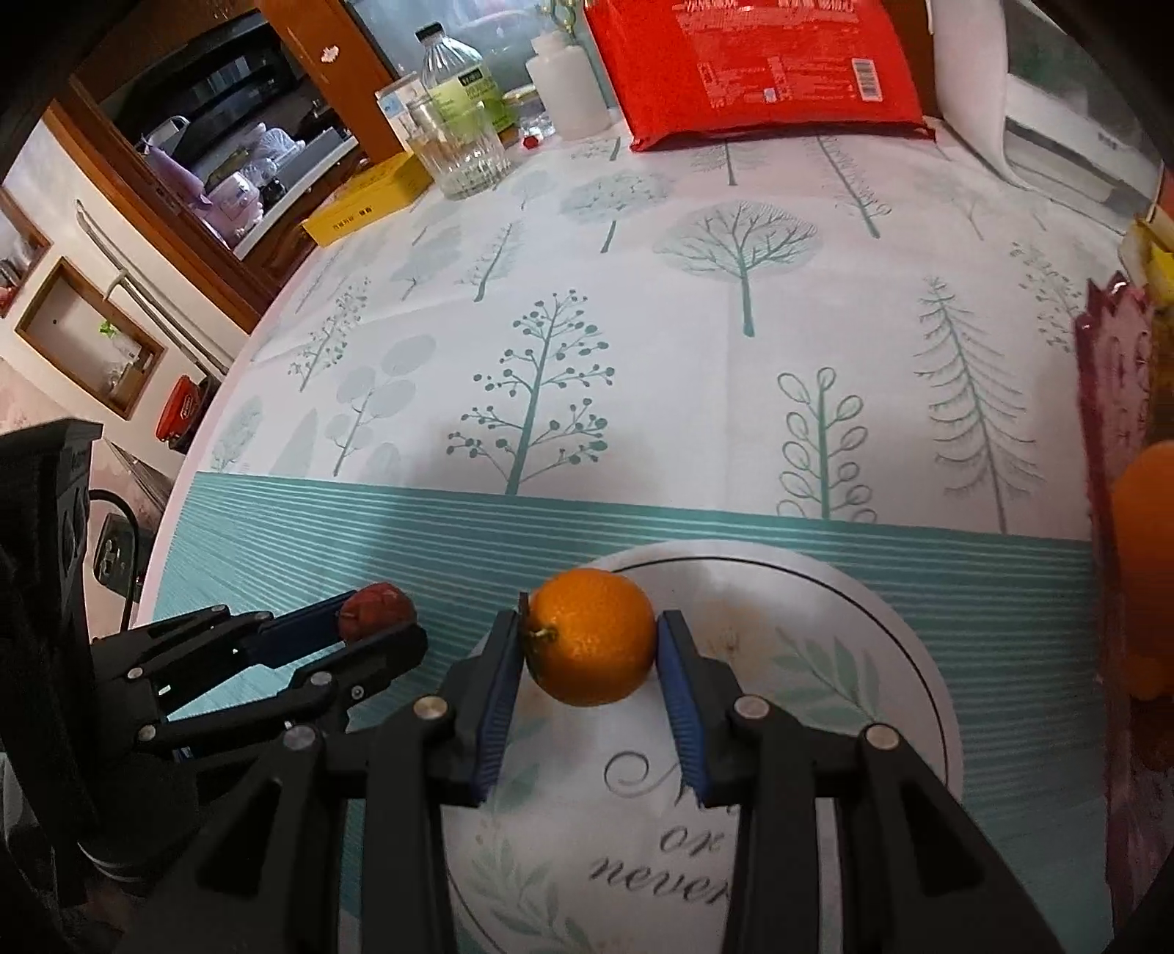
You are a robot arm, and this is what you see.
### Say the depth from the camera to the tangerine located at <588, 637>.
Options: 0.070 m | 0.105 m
0.105 m

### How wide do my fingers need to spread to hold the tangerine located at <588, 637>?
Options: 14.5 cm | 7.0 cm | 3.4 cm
3.4 cm

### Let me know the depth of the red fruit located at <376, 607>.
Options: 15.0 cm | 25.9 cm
15.0 cm

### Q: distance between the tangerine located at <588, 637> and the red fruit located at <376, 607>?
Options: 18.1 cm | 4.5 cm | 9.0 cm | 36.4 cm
9.0 cm

